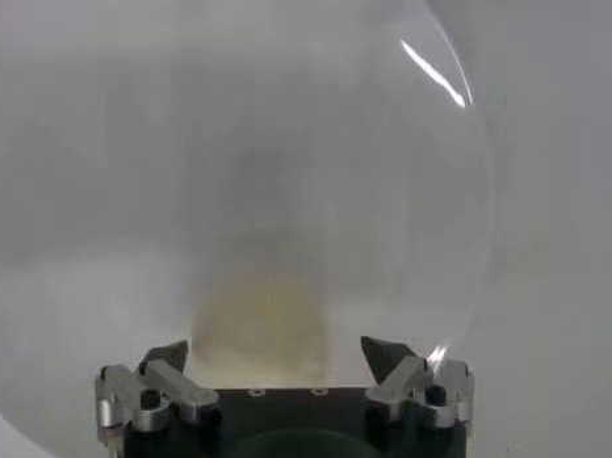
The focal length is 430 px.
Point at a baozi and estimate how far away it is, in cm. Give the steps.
Position in the image: (258, 322)
Edge pixels: (193, 331), (326, 331)
Size in pixels = 326 - 193 = 133 px
Physical size ≈ 8.2 cm
Depth = focal length × physical size / size in pixels = 430 × 8.2 / 133 = 26.5 cm
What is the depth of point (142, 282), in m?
0.239
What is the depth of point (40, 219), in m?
0.223
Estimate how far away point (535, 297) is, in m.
0.313
